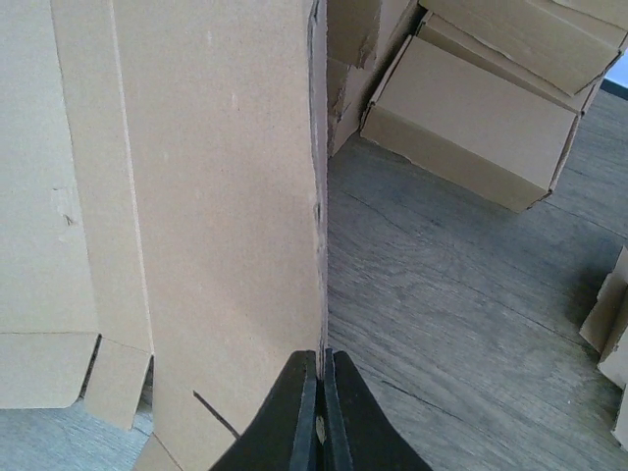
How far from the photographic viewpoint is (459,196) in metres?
0.384

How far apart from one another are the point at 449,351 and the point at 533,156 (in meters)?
0.191

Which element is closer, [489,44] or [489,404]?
[489,404]

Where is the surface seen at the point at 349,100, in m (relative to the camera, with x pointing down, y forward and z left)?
(-0.114, 0.322, -0.032)

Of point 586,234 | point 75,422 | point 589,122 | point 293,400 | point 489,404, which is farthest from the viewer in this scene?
point 589,122

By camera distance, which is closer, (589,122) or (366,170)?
(366,170)

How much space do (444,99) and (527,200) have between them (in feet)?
0.406

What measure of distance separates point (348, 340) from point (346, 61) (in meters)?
0.225

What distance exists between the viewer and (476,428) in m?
0.323

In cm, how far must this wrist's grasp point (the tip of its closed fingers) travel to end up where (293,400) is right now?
2.7

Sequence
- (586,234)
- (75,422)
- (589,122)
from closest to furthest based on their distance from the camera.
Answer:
(75,422)
(586,234)
(589,122)

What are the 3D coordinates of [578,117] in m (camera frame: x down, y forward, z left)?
(-0.112, 0.358, -0.252)

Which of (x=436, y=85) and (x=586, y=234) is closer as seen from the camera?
(x=436, y=85)

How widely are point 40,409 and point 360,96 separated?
37.1cm

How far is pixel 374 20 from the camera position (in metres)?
0.226

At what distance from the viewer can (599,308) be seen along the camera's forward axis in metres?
0.333

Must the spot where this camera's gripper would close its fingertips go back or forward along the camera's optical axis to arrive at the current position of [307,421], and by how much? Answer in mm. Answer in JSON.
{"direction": "back", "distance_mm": 30}

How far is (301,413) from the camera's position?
66 millimetres

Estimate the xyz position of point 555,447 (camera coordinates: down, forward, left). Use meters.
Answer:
(0.181, 0.324, -0.208)

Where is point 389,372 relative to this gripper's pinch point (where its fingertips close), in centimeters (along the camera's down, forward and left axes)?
(8.4, 23.6, -6.5)

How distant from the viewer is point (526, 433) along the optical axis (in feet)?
1.067

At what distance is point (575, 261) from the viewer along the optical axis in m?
0.373

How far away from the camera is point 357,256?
1.173 feet

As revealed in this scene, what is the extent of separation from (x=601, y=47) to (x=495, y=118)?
9.7cm

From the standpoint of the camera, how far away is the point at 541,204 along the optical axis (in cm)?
38.8

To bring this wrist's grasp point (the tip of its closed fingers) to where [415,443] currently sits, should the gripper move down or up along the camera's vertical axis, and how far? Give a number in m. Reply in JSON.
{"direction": "down", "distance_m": 0.139}

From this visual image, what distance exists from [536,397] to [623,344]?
8.4 cm
